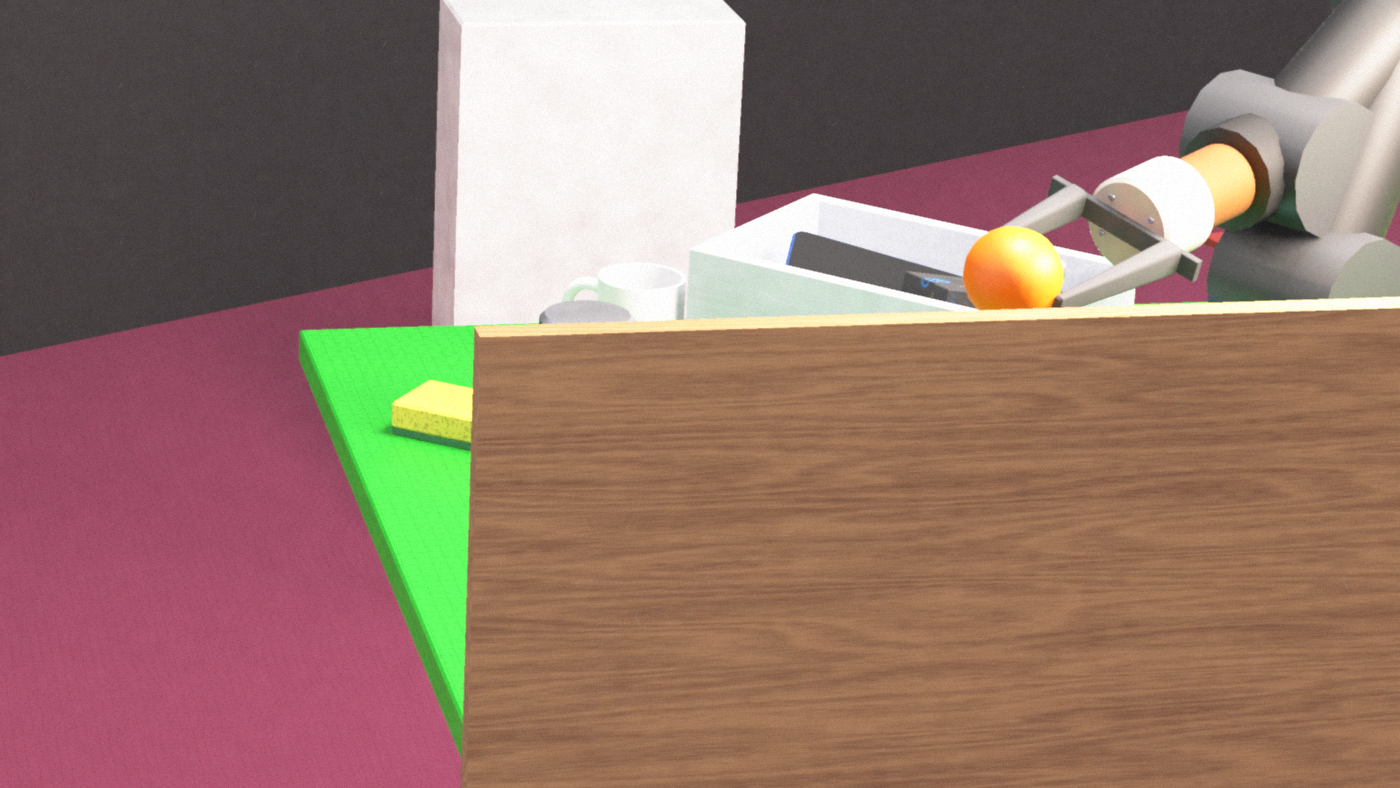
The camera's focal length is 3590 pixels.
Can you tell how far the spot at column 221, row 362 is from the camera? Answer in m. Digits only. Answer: 5.69
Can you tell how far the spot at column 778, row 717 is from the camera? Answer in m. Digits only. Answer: 2.27
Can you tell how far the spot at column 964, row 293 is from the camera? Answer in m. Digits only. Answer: 2.81
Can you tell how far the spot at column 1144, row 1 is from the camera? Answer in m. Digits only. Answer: 7.25
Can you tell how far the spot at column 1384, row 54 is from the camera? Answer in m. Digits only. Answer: 2.56
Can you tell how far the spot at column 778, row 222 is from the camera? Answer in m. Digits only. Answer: 2.96
